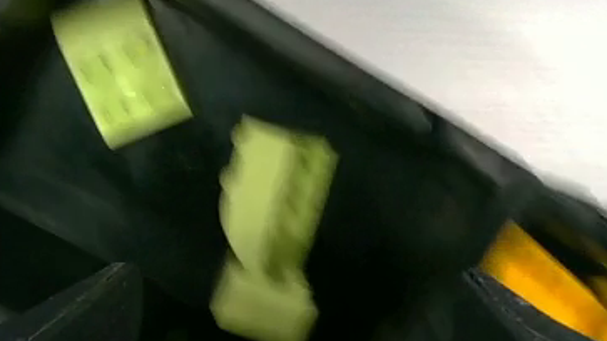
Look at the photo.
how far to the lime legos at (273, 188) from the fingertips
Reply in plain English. 0.075 m in a straight line.
